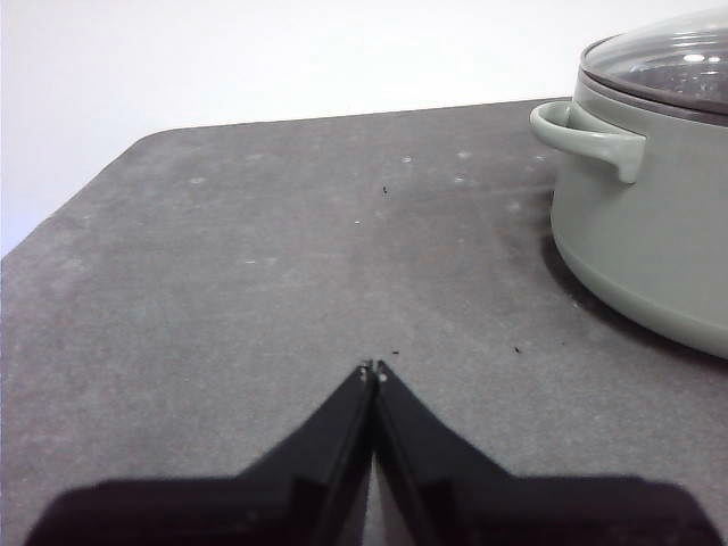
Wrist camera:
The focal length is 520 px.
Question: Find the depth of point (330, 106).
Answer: Approximately 75.0 cm.

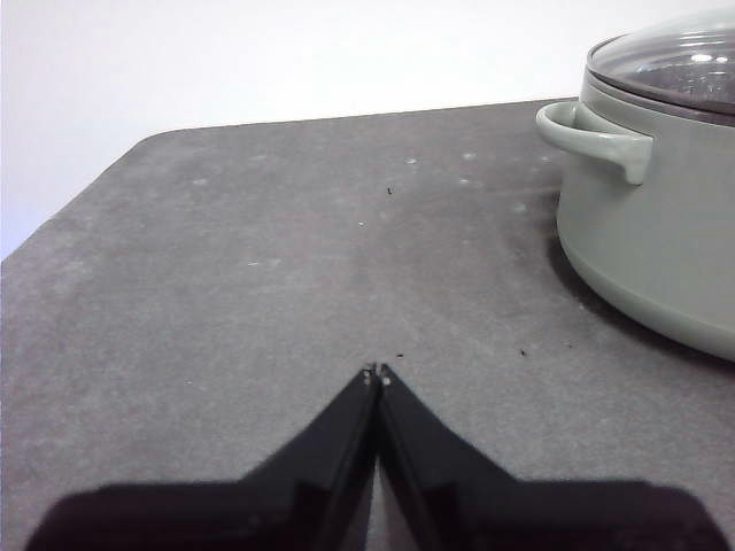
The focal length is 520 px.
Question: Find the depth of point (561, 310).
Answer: Approximately 33.8 cm.

